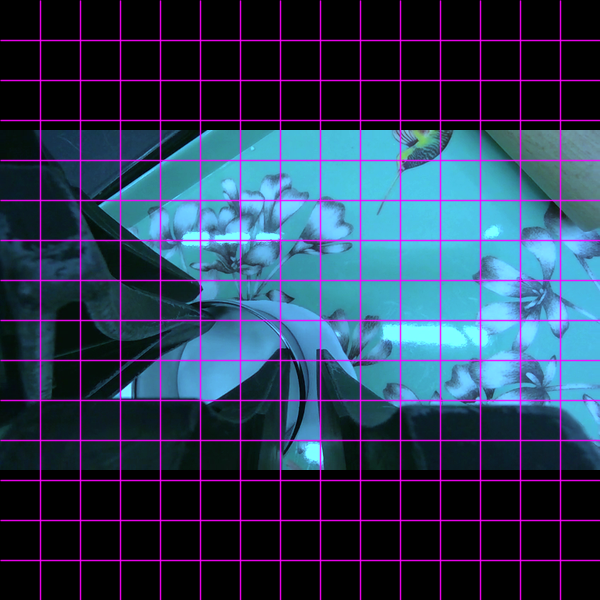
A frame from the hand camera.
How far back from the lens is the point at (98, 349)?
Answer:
0.104 m.
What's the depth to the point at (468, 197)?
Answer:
0.159 m.
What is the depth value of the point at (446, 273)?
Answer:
0.159 m.
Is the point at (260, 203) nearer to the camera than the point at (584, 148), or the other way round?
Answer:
The point at (584, 148).
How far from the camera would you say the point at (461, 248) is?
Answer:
0.158 m.
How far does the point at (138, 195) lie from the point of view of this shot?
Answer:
0.180 m.
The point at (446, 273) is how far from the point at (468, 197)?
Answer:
0.042 m.
